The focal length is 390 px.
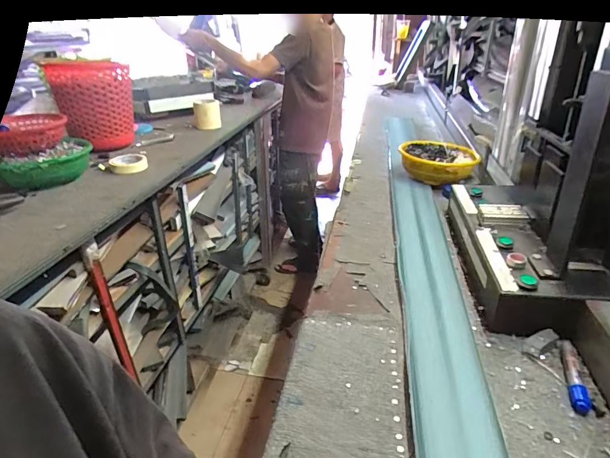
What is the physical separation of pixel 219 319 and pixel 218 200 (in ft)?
1.767

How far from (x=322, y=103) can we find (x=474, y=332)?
1.530 m

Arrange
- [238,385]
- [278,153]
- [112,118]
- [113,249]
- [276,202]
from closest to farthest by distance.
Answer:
[113,249] < [112,118] < [238,385] < [278,153] < [276,202]

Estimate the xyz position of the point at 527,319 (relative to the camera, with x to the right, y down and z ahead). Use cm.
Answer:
(33.5, 13.6, 58.4)

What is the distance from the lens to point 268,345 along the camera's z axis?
1804mm

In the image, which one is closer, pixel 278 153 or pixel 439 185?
pixel 439 185

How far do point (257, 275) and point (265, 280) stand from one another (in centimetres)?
5.4

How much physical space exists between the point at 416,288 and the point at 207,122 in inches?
40.80

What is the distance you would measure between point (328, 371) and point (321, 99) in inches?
62.17

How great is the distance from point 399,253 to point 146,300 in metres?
0.761

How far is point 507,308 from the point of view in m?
0.585

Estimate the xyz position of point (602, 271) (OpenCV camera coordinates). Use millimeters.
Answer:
(471, 67, 614)

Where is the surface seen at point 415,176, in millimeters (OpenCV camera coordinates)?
(319, -150, 1120)

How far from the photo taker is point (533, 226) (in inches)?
28.24

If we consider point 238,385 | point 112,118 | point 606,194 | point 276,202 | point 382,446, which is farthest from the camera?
point 276,202

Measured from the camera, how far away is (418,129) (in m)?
1.740

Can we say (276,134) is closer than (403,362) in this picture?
No

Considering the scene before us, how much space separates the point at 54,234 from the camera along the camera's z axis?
746 millimetres

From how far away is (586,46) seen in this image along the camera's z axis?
1.911ft

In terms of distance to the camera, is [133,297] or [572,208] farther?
[133,297]

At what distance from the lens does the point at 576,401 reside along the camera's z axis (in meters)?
0.481

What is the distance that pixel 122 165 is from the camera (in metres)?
1.045

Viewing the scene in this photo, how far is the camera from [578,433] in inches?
18.02
